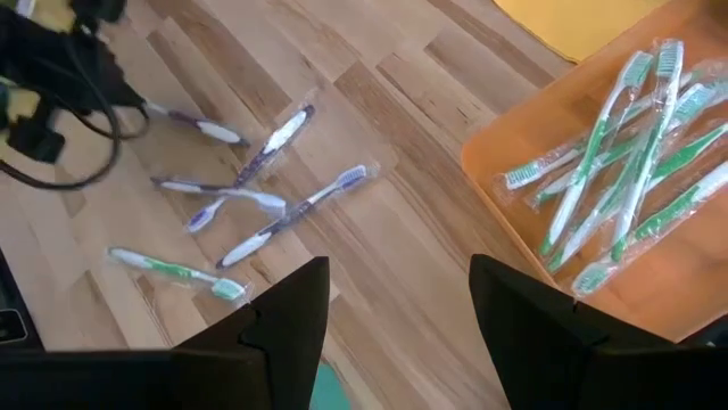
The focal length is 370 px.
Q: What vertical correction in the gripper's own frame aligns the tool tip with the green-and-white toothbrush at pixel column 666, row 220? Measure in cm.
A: down by 5.8 cm
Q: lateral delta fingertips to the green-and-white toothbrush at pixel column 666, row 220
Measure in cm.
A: right by 22.5 cm
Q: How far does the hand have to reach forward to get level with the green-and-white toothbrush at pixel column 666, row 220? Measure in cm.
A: 17.3 cm
